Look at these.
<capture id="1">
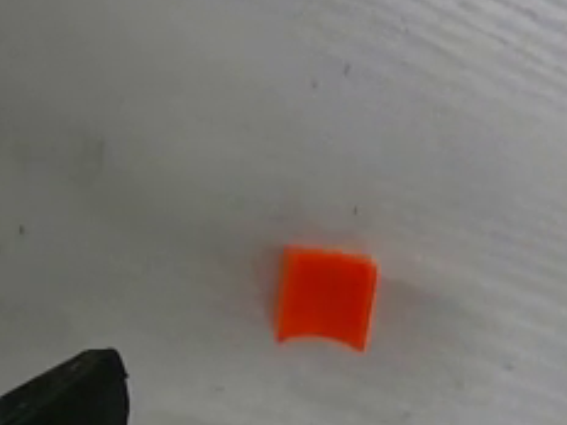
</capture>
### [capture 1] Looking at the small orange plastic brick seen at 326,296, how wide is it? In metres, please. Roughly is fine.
0.02 meters.

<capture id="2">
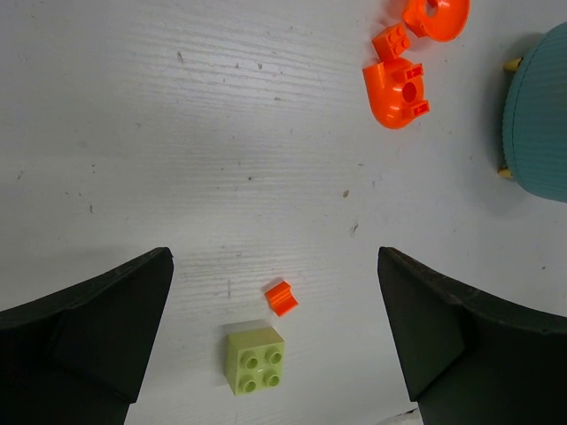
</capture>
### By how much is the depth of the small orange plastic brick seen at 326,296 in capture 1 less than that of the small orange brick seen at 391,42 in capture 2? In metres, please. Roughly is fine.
0.04 meters.

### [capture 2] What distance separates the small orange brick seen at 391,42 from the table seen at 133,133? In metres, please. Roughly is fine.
0.16 meters.

